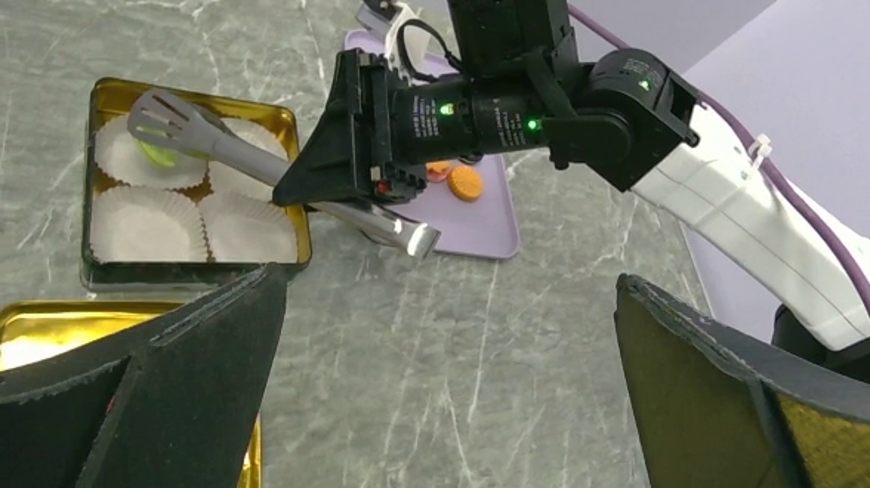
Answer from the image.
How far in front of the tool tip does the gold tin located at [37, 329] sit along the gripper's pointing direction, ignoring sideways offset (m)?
0.113 meters
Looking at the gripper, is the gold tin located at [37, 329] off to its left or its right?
left
